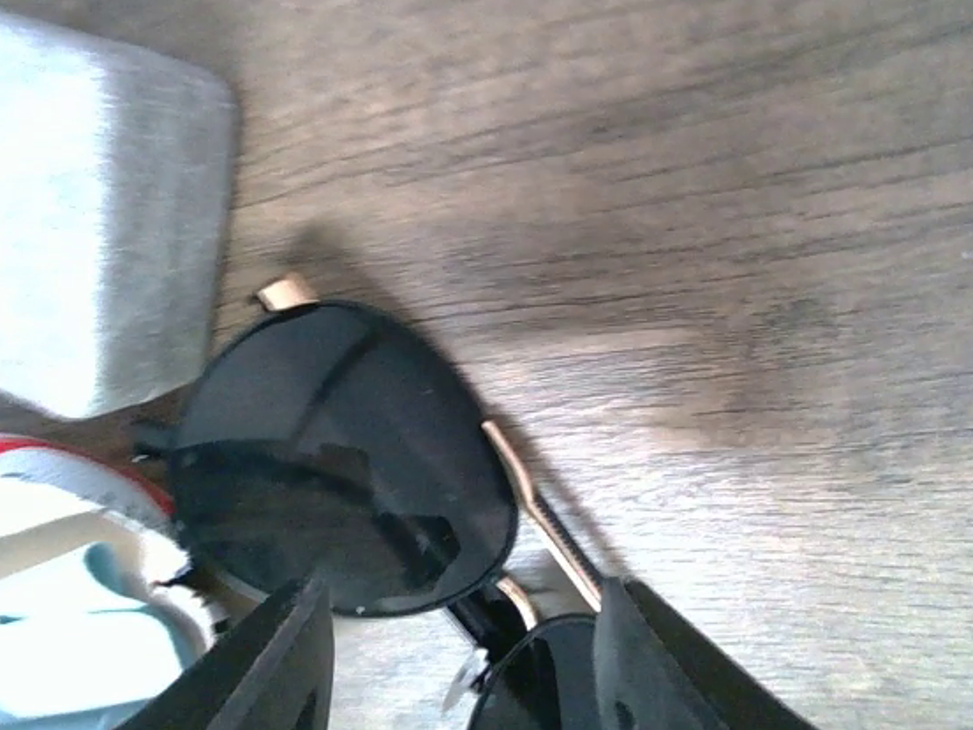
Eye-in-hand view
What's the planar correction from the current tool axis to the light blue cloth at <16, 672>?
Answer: The alignment correction needed for the light blue cloth at <16, 672> in the tool frame is 11.2 cm to the left and 6.9 cm down.
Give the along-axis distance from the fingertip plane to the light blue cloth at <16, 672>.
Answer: 5.0 cm or so.
